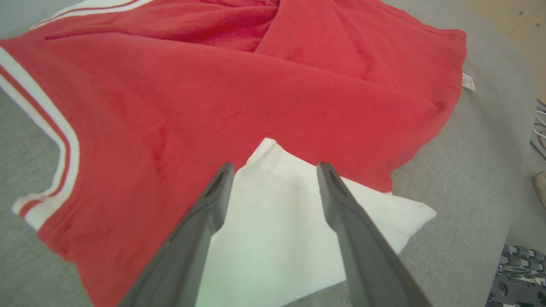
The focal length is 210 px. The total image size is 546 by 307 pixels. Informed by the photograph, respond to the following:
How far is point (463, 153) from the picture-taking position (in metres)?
0.224

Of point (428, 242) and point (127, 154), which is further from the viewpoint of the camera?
point (428, 242)

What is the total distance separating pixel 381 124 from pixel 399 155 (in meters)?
0.029

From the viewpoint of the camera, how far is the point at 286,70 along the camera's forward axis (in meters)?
0.156

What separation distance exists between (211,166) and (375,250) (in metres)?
0.107

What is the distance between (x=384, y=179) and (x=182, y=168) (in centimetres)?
15.2

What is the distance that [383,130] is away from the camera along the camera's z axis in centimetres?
16.8

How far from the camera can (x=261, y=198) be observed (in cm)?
13.7

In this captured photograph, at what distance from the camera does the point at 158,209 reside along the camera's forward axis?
12.0cm

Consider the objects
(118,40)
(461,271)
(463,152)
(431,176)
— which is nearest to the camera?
(118,40)

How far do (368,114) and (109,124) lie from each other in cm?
18.4

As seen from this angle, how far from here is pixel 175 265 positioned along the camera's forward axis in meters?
0.060

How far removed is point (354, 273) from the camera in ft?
0.216

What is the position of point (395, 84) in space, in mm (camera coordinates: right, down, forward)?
(117, -76, 198)

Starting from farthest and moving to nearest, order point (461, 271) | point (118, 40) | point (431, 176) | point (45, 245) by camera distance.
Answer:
point (431, 176) > point (461, 271) > point (118, 40) > point (45, 245)

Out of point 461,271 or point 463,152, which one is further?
point 463,152

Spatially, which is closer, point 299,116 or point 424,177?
point 299,116

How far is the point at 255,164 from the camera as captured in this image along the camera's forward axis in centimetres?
14.3

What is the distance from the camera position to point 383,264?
6.1 centimetres

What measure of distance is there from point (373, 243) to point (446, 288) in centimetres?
15.6

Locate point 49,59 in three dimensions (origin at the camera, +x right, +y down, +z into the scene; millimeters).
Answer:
(-150, -69, 130)

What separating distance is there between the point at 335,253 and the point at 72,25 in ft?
0.811

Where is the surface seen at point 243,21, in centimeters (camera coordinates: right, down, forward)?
(-2.7, -12.3, 17.9)
